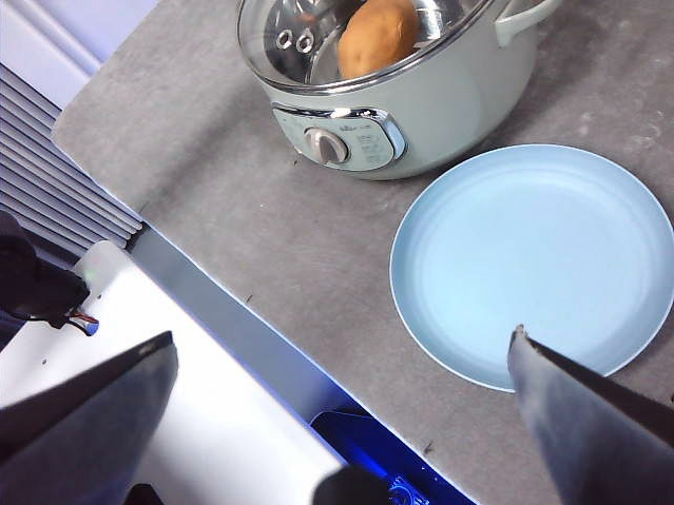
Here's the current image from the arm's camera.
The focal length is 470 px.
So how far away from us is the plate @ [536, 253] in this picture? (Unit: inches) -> about 14.6 inches
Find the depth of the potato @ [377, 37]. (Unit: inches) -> about 16.0 inches
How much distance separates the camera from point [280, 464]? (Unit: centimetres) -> about 38.7 centimetres
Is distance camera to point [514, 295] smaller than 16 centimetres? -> no
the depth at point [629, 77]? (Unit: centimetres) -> about 40.4 centimetres
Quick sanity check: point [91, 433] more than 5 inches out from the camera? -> no
